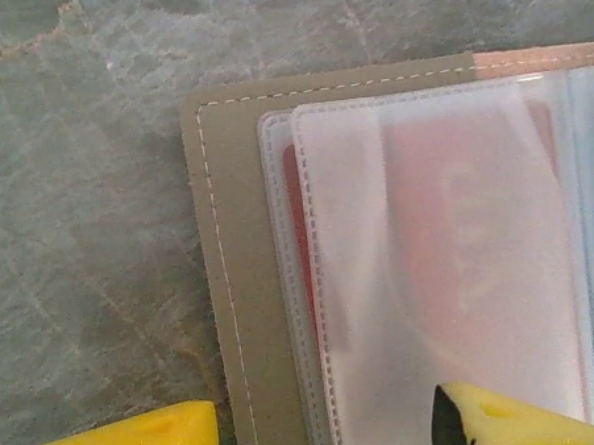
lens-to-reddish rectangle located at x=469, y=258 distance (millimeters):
105
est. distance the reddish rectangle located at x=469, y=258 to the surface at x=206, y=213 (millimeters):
54
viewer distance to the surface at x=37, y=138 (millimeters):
96
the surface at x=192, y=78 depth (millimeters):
99
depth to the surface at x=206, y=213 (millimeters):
102
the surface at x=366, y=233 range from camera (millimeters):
101
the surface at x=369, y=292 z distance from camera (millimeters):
103
